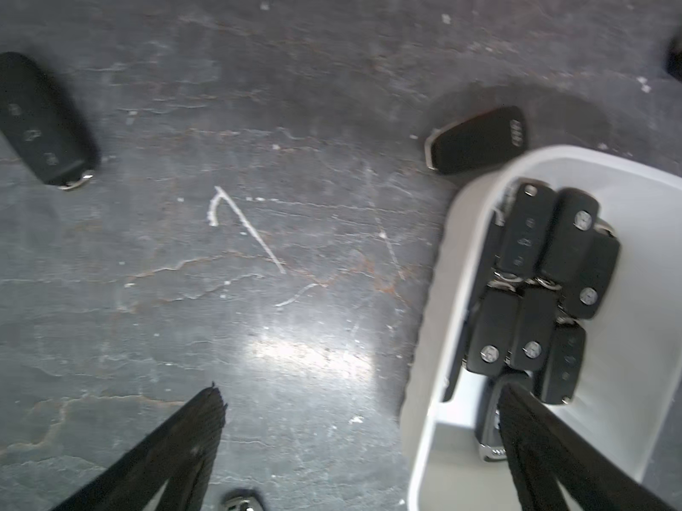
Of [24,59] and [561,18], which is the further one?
[561,18]

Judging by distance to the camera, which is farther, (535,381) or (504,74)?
(535,381)

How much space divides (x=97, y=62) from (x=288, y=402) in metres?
0.24

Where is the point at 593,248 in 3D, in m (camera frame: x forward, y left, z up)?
(0.200, -0.188, 0.005)

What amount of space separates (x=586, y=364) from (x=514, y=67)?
22.7cm

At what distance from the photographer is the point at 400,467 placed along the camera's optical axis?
24.7 cm

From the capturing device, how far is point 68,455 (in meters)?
0.23

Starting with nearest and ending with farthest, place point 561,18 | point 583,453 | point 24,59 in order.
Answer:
point 583,453, point 24,59, point 561,18

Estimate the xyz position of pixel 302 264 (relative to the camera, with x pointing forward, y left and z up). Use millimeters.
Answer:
(208, 26, -5)

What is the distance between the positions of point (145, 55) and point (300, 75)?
9.3 cm

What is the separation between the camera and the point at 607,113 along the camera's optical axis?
0.659 feet

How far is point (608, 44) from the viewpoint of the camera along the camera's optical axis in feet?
0.63

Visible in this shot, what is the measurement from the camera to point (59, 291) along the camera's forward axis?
203 mm

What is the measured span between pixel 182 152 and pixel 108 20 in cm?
7.8

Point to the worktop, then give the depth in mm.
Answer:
(262, 265), 207 mm

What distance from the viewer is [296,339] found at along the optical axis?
0.22 meters

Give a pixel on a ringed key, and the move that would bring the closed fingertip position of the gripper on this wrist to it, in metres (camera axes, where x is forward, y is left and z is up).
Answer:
(477, 142), offset (0.085, -0.084, 0.118)

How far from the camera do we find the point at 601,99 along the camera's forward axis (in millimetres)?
198

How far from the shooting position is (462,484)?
222 millimetres
